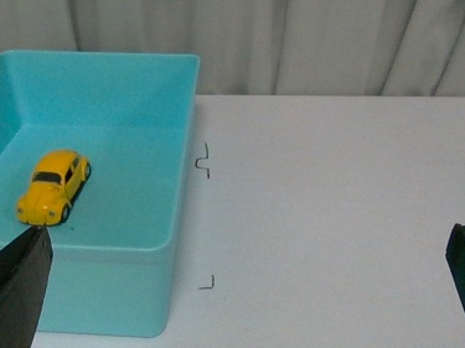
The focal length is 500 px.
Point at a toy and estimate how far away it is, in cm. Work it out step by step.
Position in the image: (61, 174)
Endpoints: (32, 178), (74, 199)
Size in the image = √((74 - 32)² + (199 - 178)²) = 47 px
True size ≈ 4.4 cm
Depth = focal length · true size / size in the image = 500 · 4.4 / 47 = 46.8 cm
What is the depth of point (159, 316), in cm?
35.1
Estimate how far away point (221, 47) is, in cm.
62.7
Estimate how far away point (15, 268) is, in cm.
8.4
